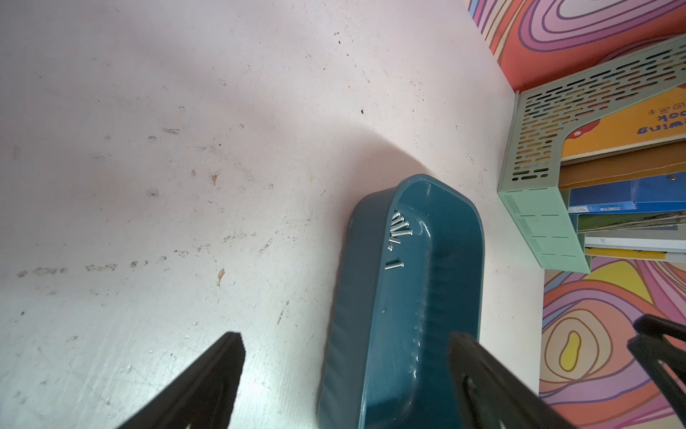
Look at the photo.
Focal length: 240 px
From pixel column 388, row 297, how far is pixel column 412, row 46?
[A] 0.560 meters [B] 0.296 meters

[B] 0.296 meters

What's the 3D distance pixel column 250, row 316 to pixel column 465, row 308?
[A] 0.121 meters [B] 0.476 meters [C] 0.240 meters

[C] 0.240 meters

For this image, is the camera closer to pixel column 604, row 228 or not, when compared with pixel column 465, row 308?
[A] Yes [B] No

[B] No

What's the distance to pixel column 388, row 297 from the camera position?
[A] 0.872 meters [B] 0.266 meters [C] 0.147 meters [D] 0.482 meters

[B] 0.266 meters

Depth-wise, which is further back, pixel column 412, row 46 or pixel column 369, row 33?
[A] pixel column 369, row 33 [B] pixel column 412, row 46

[B] pixel column 412, row 46

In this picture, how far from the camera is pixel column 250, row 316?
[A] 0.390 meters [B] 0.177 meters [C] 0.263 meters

[B] 0.177 meters

